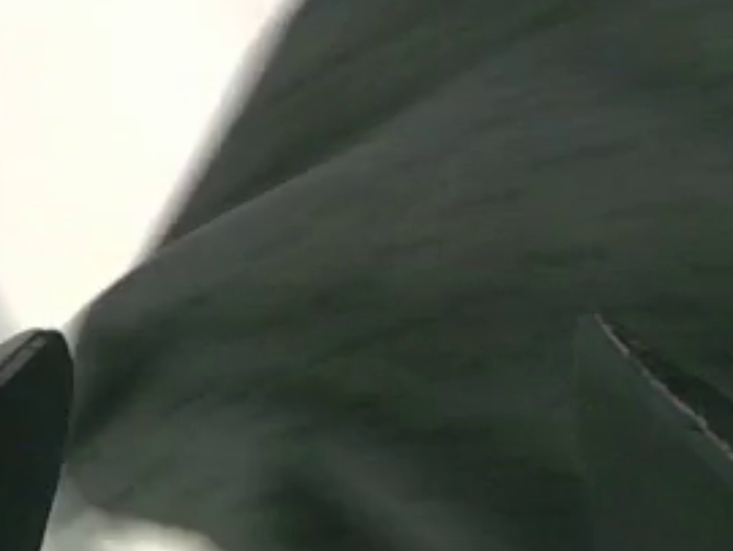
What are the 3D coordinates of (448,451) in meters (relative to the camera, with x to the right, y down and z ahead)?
(0.023, 0.049, 0.307)

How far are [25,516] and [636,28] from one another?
22.5 centimetres

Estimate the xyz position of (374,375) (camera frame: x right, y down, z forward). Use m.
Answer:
(0.002, 0.029, 0.319)

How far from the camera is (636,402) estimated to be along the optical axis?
0.391 feet

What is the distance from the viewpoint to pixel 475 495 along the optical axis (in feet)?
0.993

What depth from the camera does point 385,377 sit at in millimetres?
317

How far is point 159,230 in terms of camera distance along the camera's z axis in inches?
16.60

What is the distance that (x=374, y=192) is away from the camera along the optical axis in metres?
0.326

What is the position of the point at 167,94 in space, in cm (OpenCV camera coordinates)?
(-7.9, -7.2, 42.3)

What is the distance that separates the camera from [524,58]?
31.5 centimetres

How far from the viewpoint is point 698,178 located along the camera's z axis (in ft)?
0.925

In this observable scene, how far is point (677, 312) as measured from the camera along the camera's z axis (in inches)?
11.06

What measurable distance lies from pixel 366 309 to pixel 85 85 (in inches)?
7.69

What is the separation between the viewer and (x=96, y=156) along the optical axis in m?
0.443
